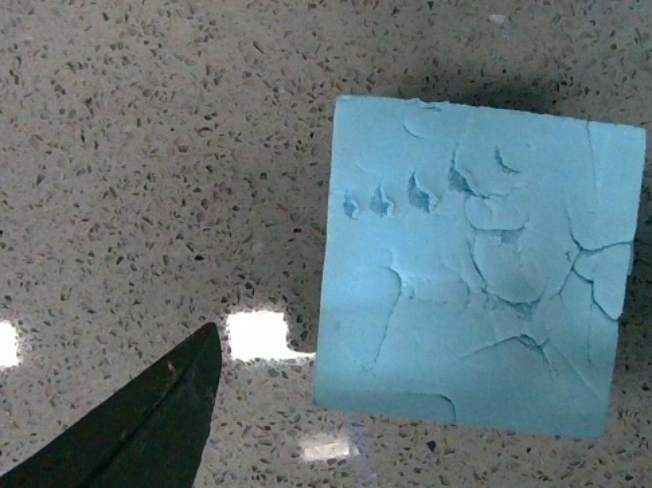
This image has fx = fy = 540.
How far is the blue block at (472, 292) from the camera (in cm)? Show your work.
Real size ≈ 5.8 cm
Endpoints: (458, 422), (492, 109)
Size in pixels = √((492 - 458)² + (422 - 109)²) = 315 px
Distance from the camera = focal length × real size / size in pixels = 540 × 5.8 / 315 = 9.9 cm
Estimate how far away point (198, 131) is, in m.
0.159
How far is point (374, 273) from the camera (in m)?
0.100
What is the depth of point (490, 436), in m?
0.159
